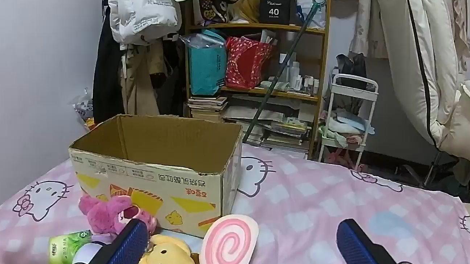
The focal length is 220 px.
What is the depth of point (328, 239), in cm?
29.3
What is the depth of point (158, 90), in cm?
114.9
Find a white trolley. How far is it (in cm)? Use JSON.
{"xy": [349, 119], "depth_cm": 93.3}
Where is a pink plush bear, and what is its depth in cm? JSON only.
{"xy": [113, 209], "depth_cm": 24.7}
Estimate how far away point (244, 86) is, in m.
1.057
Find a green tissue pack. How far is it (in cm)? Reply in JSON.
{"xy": [64, 247], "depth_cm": 21.2}
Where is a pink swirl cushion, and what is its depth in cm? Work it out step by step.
Position in the image: (231, 247)
Edges: (202, 239), (252, 256)
Size in the image = √((252 − 202)² + (256 − 239)²) = 53 px
Real size ≈ 5.4 cm
Depth = focal length × real size / size in the image = 220 × 5.4 / 53 = 22.4 cm
